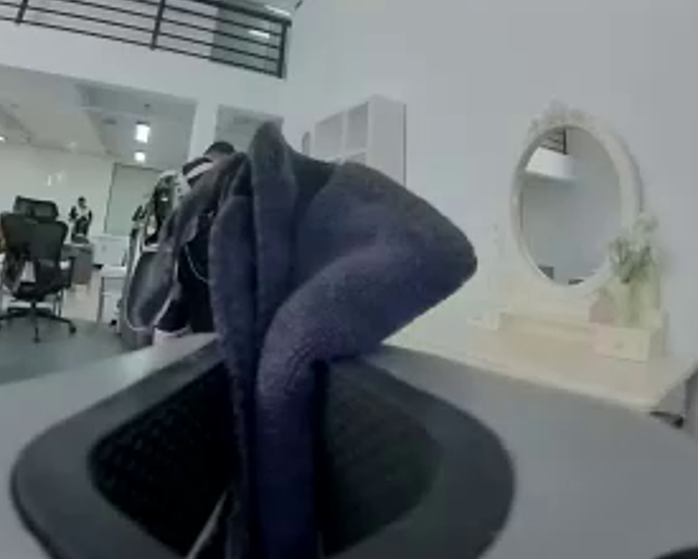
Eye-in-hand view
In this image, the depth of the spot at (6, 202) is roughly 432 cm.
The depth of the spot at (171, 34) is 317 cm.
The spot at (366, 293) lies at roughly 10 cm from the camera.
